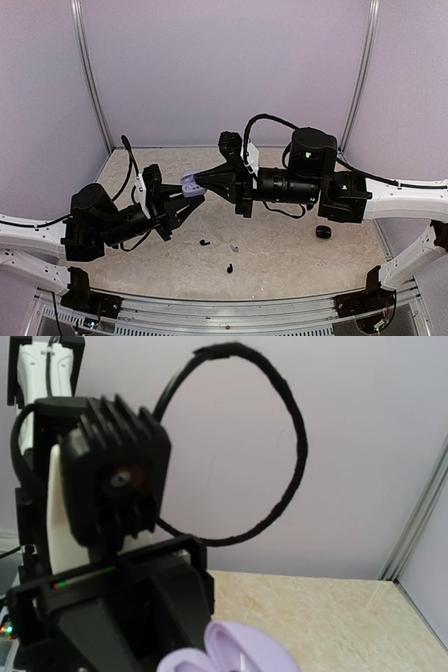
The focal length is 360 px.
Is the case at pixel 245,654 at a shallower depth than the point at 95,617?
yes
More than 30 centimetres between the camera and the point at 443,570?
yes
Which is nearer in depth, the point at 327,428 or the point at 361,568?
point at 327,428
